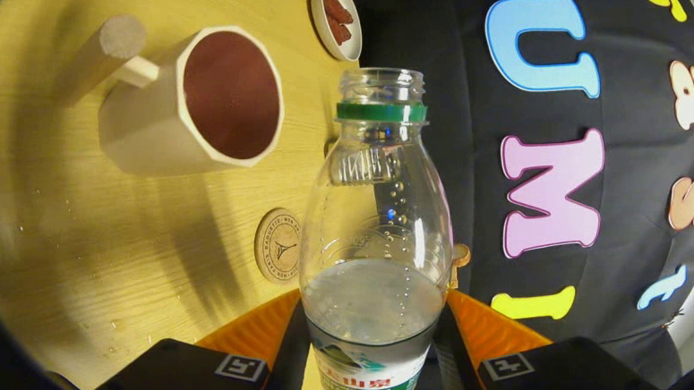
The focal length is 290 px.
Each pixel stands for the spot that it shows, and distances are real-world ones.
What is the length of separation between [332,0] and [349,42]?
11.9cm

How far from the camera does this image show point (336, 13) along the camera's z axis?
487 mm

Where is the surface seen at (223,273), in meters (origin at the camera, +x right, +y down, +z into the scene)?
(-0.109, 0.080, 0.235)

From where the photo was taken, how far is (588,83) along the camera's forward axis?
18.76 inches

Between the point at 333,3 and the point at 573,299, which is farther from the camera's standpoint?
the point at 573,299

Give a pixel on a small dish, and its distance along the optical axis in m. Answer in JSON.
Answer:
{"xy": [336, 18], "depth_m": 0.493}

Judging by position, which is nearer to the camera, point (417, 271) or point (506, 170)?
point (417, 271)

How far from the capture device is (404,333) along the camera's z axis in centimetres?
9.9

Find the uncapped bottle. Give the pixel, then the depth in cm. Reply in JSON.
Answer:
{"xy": [375, 239], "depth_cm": 9.6}

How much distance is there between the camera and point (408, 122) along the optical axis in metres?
0.09

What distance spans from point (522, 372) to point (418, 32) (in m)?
0.75

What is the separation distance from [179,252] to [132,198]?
2.41 inches

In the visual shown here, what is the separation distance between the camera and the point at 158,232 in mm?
189

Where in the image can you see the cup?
(207, 100)

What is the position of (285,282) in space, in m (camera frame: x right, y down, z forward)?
(-0.067, 0.107, 0.295)

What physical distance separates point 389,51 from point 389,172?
66.9cm

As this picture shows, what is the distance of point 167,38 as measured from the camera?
182mm

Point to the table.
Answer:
[64,239]

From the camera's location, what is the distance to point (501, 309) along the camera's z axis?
697 mm

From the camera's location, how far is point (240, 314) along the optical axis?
0.23m

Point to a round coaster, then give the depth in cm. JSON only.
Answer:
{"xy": [277, 245], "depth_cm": 30.0}

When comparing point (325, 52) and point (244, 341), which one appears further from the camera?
point (325, 52)
